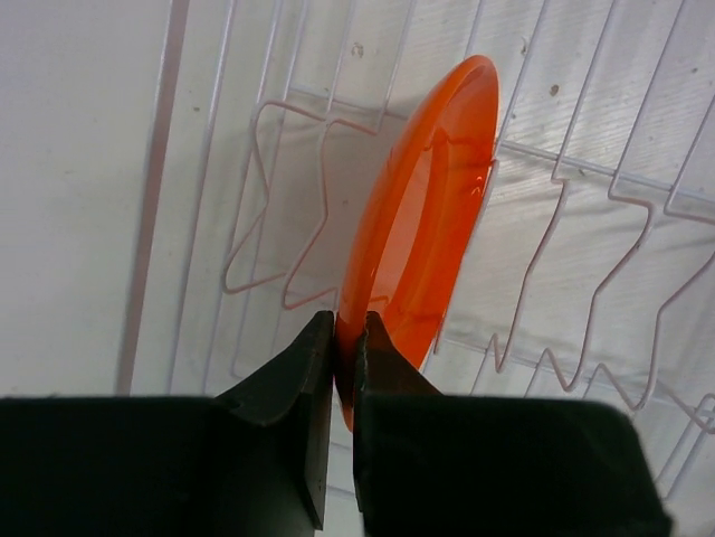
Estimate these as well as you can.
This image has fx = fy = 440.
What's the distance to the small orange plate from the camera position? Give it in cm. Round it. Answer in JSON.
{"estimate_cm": 22}
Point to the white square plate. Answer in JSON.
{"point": null}
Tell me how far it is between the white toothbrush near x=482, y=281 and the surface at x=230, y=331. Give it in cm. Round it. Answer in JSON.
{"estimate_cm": null}
